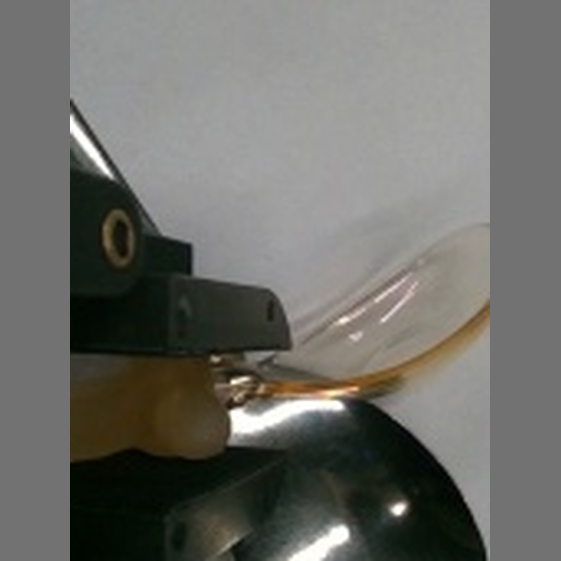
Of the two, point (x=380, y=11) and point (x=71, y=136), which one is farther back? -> point (x=380, y=11)
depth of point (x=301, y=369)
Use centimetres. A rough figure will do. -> 10 centimeters
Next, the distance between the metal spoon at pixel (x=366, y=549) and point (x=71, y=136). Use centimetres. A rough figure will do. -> 7 centimeters
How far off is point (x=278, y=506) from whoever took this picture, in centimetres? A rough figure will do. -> 9 centimeters
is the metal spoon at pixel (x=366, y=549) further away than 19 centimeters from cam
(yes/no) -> no
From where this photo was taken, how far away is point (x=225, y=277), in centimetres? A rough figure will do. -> 11 centimeters
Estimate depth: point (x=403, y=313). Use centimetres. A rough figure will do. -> 11 centimeters
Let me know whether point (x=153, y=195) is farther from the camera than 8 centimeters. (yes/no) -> yes
